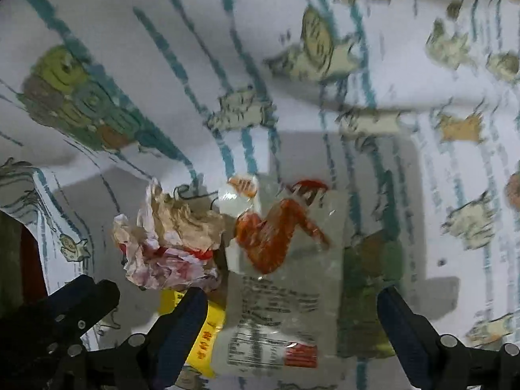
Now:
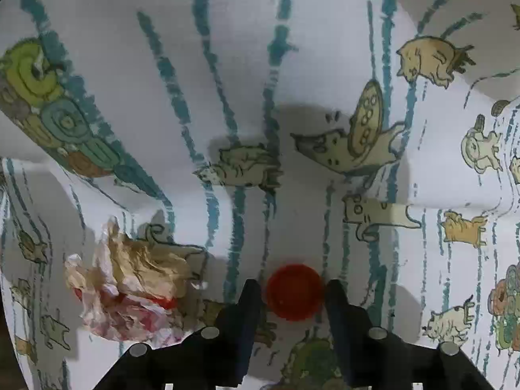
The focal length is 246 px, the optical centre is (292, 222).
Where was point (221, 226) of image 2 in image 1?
[237, 169]
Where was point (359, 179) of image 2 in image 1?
[332, 87]
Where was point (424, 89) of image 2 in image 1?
[367, 7]
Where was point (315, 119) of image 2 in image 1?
[274, 44]
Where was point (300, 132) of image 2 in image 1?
[268, 55]
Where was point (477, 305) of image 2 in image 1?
[494, 200]
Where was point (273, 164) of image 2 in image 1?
[266, 100]
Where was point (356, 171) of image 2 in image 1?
[327, 81]
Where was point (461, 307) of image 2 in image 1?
[478, 203]
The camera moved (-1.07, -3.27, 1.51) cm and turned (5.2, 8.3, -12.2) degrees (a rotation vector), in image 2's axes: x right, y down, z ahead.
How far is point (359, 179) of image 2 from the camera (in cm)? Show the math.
Same point in image 1: (332, 87)
Lens distortion: too large to triangulate
Estimated depth ≈ 9.5 cm
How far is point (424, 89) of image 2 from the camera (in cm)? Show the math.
Same point in image 1: (367, 7)
Lens distortion: too large to triangulate
Estimated depth ≈ 8.0 cm
